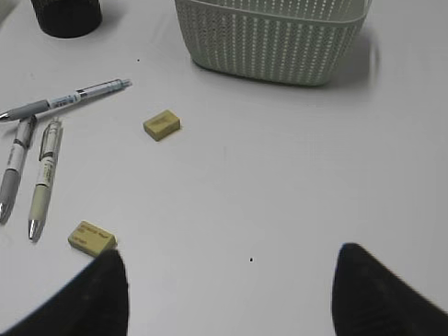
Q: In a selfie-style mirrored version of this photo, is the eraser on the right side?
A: yes
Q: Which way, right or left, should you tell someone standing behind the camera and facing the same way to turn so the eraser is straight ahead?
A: left
